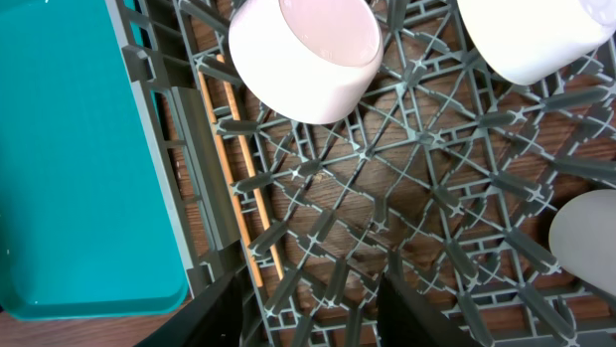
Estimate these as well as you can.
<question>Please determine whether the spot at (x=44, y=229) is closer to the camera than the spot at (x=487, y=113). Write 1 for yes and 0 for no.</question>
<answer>0</answer>
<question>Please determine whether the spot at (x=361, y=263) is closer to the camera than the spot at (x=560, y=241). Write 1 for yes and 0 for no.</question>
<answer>0</answer>
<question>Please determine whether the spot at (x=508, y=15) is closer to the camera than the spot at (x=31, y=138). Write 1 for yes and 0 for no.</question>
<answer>1</answer>
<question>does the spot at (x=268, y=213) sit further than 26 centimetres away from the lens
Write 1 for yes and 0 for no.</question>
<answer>1</answer>
